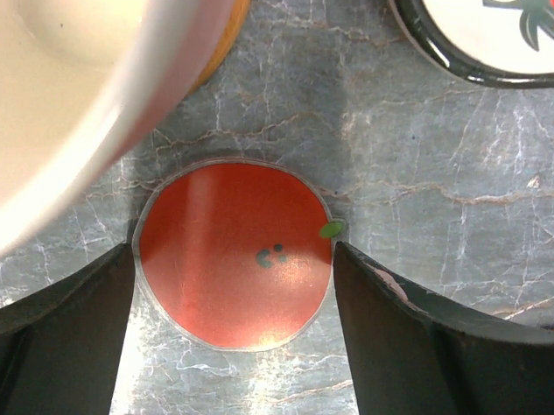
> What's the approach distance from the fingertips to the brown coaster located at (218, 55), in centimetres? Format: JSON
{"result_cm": 3.3}
